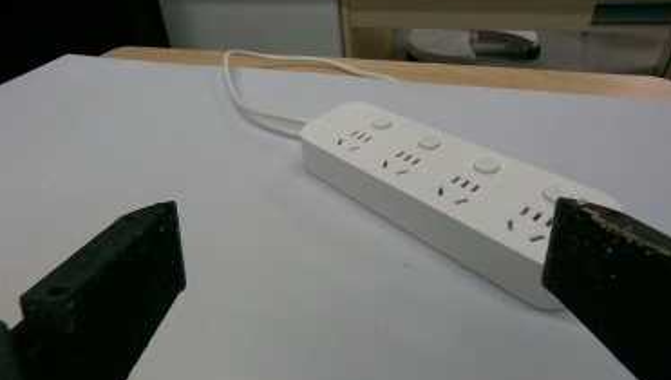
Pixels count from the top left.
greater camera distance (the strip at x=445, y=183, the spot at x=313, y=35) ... spot at x=313, y=35
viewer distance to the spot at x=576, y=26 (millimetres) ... 1273
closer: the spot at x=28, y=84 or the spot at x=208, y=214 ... spot at x=208, y=214
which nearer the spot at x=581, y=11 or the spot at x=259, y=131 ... spot at x=259, y=131
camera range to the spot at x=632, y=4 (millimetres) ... 1192
